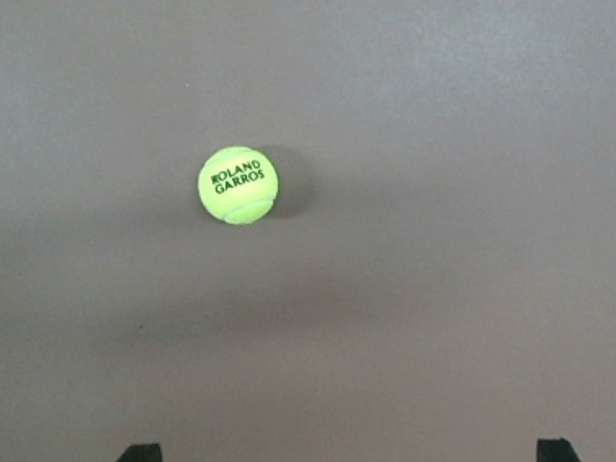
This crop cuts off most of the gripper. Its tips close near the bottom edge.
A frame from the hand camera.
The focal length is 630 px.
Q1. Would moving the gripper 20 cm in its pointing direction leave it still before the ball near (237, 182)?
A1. yes

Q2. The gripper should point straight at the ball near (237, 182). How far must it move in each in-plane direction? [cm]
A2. 11 cm to the left; 5 cm up

